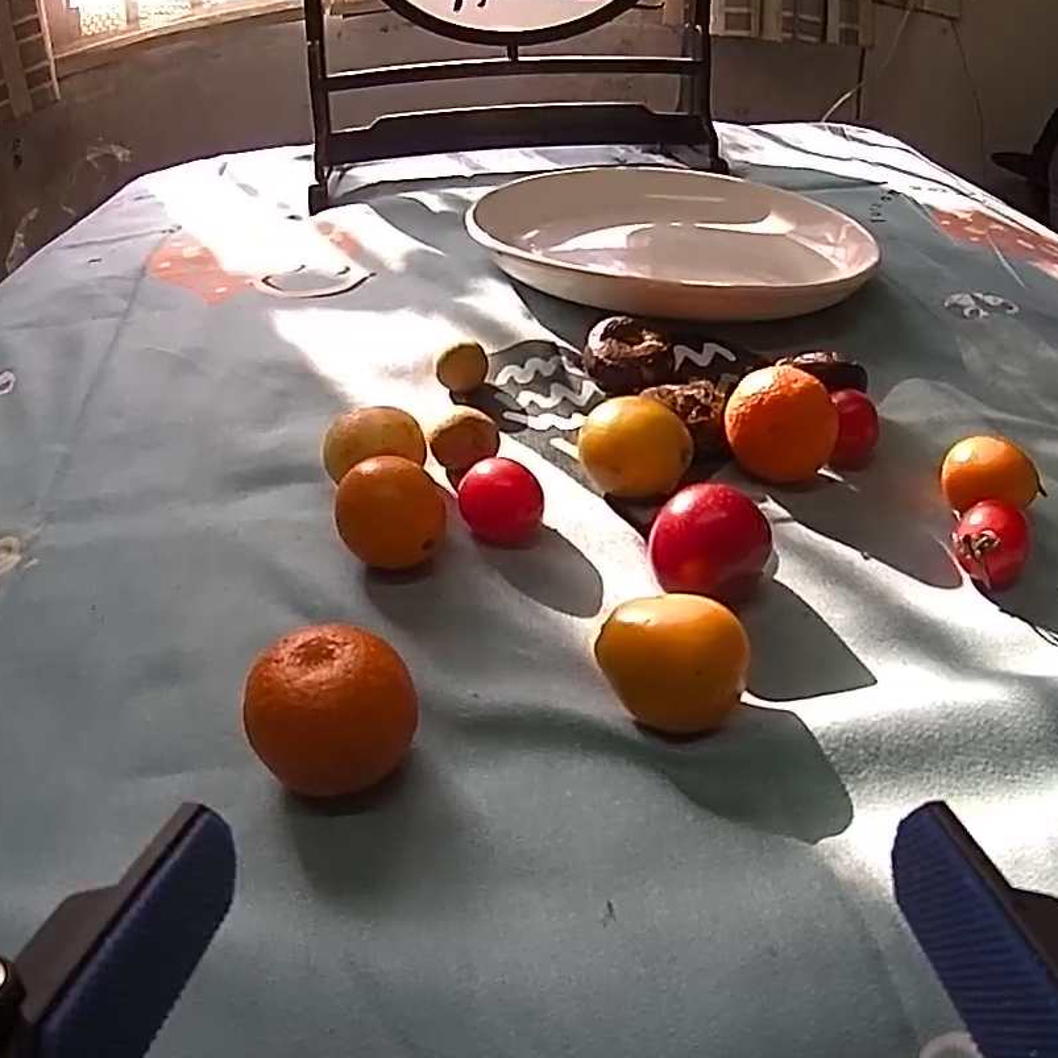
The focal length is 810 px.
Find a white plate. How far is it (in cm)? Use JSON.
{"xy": [644, 243], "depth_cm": 50.5}
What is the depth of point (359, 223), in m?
0.542
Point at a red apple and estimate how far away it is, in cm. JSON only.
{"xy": [710, 540], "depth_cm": 24.2}
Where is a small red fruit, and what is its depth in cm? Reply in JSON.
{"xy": [498, 498], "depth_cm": 27.6}
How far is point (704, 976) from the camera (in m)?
0.157
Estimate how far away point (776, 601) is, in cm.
26.1
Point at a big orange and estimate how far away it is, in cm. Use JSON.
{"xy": [331, 695], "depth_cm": 19.0}
